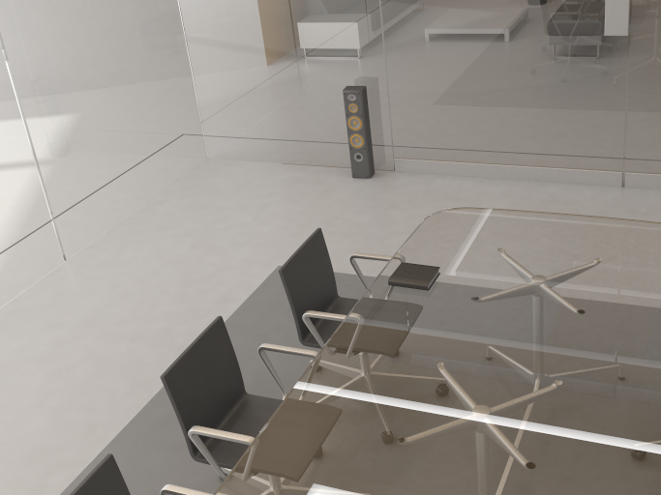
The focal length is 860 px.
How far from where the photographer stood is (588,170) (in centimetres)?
599

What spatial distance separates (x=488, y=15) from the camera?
19.0ft

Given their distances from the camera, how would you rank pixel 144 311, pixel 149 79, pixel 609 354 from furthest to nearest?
pixel 149 79 > pixel 144 311 > pixel 609 354

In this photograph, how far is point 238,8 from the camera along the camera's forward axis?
21.5ft

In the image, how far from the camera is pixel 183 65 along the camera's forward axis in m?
6.92

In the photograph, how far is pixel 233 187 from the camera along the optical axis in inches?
266

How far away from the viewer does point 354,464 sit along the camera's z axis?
2730 mm

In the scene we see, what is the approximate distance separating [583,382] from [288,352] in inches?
46.0

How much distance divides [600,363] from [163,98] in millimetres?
4608

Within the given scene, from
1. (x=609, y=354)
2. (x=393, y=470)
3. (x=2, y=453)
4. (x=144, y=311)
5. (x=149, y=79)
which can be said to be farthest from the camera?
(x=149, y=79)

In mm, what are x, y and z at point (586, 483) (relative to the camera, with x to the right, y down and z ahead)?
(760, 701, 2533)

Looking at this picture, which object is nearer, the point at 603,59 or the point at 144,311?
the point at 144,311

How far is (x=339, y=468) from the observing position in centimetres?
272

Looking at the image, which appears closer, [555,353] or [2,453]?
[555,353]

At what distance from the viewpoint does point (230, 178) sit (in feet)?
22.7

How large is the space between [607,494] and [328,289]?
6.27 ft

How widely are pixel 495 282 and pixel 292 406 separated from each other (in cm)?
109

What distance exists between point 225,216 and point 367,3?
185cm

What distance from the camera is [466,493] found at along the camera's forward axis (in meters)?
2.56

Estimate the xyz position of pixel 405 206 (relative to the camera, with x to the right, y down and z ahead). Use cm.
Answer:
(54, -29, 608)

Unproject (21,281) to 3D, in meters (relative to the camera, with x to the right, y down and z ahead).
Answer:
(-1.98, 0.22, 5.57)

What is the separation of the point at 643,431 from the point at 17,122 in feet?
13.9

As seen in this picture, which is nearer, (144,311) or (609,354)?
(609,354)
